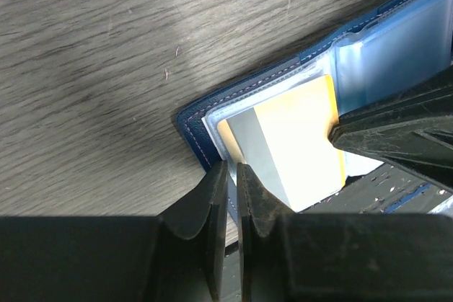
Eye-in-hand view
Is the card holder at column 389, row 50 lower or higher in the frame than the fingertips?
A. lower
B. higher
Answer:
B
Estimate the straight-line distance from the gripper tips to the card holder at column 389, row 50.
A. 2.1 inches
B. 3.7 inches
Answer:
B
